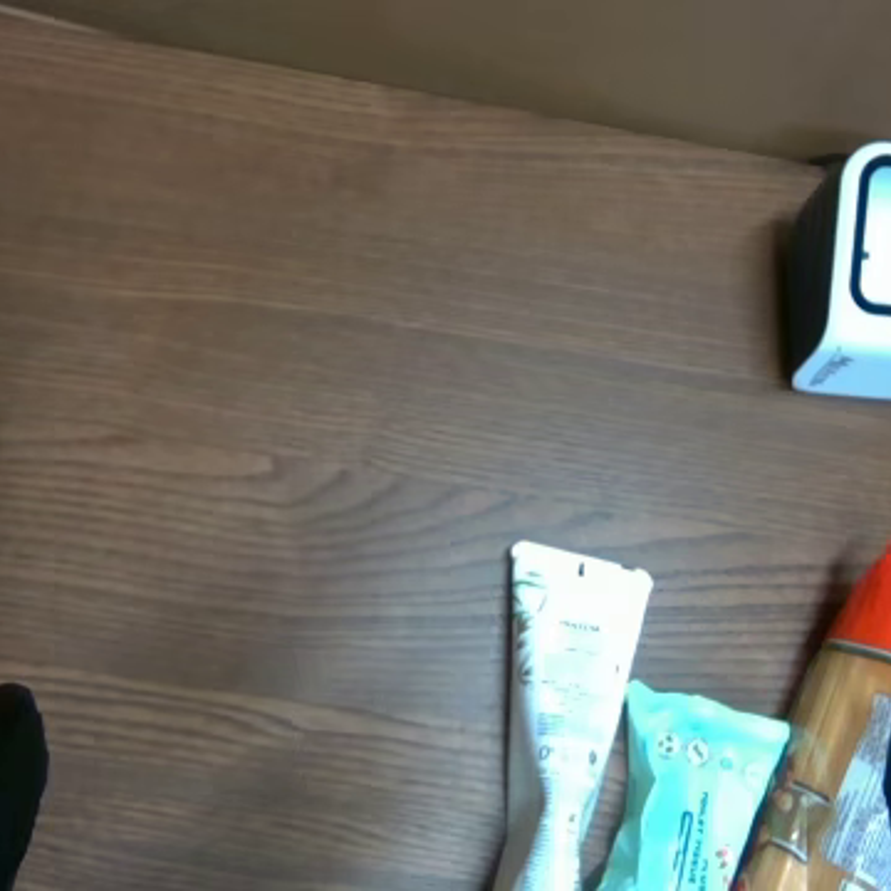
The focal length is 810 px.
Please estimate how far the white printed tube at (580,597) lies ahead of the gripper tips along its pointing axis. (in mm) Around 267 millimeters to go.
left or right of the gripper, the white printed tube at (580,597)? It's right for the white printed tube at (580,597).
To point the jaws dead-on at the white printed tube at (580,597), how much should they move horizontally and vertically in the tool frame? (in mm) The gripper should go 65 millimeters to the right and 178 millimeters down.
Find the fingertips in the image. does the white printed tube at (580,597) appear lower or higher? The white printed tube at (580,597) is higher in the image.
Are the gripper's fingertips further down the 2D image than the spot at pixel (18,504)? Yes.
